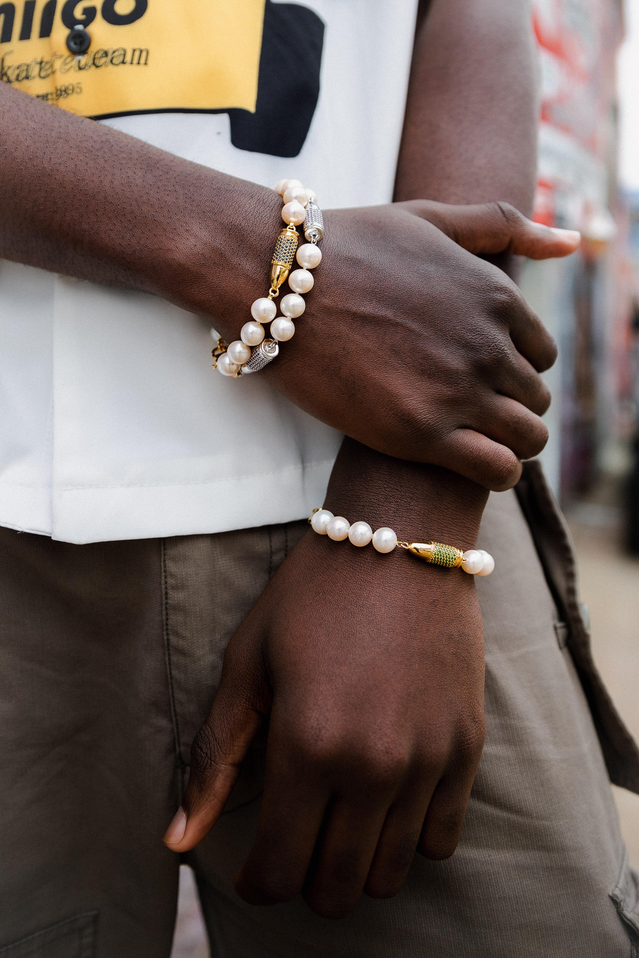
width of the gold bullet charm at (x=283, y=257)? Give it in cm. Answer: 0.7
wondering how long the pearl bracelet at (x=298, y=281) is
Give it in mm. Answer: 73
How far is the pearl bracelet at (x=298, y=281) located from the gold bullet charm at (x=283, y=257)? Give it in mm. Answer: 11
